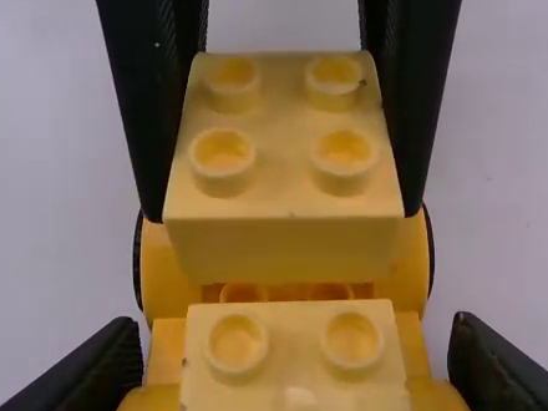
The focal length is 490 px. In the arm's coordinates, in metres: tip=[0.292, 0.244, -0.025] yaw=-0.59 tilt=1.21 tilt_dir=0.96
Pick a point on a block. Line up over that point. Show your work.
Block: pixel (283, 194)
Going straight down, the gripper lands at: (292, 343)
Gap right in the picture ≈ -0.002 m
Gap up in the picture ≈ 0.005 m
Picture right, in the arm's axes = (cos(yaw), sin(yaw)) = (cos(-0.59), sin(-0.59)) = (0.831, -0.556)
Picture up, in the arm's axes = (-sin(yaw), cos(yaw)) = (0.556, 0.831)
Move = gap right × picture right + gap up × picture up = -0.002 × (0.831, -0.556) + 0.005 × (0.556, 0.831) = (0.001, 0.005) m
Goal = tip + move = (0.292, 0.244) + (0.001, 0.005) = (0.293, 0.249) m
Distance to move = √(0.001² + 0.005²) = 0.005 m
Lined up to begin with (within 0.02 m)? 0.005 < 0.02, so yes
